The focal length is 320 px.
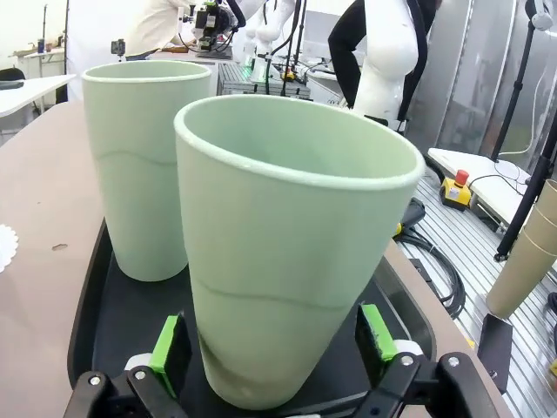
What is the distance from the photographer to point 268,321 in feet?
0.313

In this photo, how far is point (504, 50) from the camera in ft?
6.396

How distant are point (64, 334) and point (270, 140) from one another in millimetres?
184

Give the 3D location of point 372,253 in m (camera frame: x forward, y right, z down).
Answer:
(0.086, 0.028, 0.011)

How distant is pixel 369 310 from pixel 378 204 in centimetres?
6.8

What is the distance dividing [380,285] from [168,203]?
18.9cm

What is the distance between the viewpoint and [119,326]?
185 mm

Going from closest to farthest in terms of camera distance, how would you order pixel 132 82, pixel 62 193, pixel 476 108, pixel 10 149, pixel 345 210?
pixel 345 210 < pixel 132 82 < pixel 62 193 < pixel 10 149 < pixel 476 108

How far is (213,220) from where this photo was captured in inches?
3.20

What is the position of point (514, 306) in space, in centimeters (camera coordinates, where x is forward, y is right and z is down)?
(42.4, 42.5, 16.0)

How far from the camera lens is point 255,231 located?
0.077m

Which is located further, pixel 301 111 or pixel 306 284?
pixel 301 111

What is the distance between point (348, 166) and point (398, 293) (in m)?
0.170

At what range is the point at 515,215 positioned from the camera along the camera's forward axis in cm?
42.9

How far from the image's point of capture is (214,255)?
0.289ft

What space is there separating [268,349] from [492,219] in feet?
2.831

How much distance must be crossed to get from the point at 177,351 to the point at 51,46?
3988 millimetres

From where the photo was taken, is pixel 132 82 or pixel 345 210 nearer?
pixel 345 210

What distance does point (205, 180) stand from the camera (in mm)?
76

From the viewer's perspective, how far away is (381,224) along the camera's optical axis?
3.10 inches

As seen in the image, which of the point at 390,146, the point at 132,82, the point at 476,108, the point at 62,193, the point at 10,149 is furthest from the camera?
the point at 476,108

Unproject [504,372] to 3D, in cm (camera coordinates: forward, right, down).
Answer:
(33.5, 34.1, 23.0)

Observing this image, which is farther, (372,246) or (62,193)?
(62,193)
